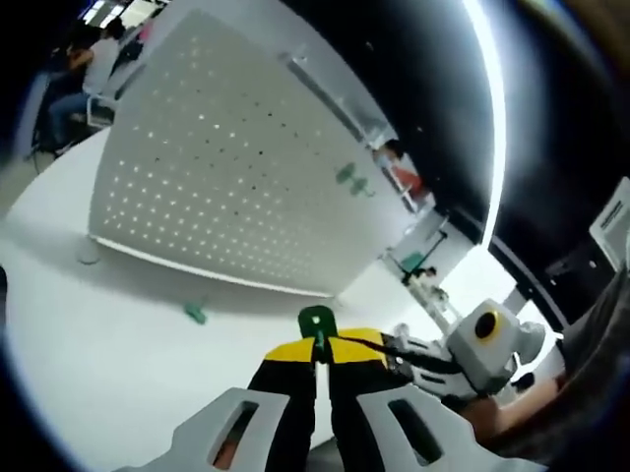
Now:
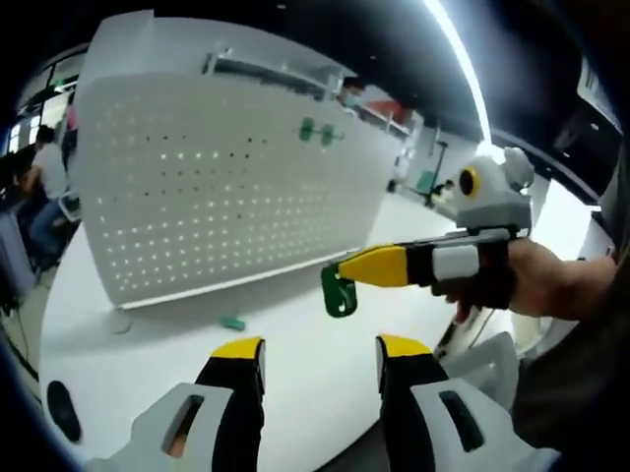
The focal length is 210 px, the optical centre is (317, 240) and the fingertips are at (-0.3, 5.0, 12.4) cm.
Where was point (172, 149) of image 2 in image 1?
[213, 116]
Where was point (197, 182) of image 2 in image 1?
[216, 160]
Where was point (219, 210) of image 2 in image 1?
[220, 197]
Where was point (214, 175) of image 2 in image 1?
[234, 162]
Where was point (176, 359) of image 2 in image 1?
[131, 321]
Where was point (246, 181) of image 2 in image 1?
[260, 184]
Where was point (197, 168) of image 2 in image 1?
[223, 147]
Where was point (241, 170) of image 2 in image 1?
[261, 172]
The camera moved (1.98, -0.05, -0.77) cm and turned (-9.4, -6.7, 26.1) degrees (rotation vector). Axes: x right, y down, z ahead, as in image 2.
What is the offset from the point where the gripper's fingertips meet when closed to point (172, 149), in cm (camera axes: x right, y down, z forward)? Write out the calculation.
Match in image 1: (213, 116)
Lens distortion: too large to triangulate
Depth: about 21.0 cm
Right of the camera: about -19.3 cm
Down from the camera: about -12.1 cm
Offset = (right, down, depth) - fingertips = (-19.3, -12.1, 21.0) - (-0.3, 5.0, 12.4) = (-19.0, -17.1, 8.6) cm
Between the fingers? no
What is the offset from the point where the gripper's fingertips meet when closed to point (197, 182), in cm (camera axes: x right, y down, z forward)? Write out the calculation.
Match in image 1: (216, 160)
Lens distortion: too large to triangulate
Depth: about 25.9 cm
Right of the camera: about -17.5 cm
Down from the camera: about -8.4 cm
Offset = (right, down, depth) - fingertips = (-17.5, -8.4, 25.9) - (-0.3, 5.0, 12.4) = (-17.2, -13.4, 13.5) cm
Between the fingers? no
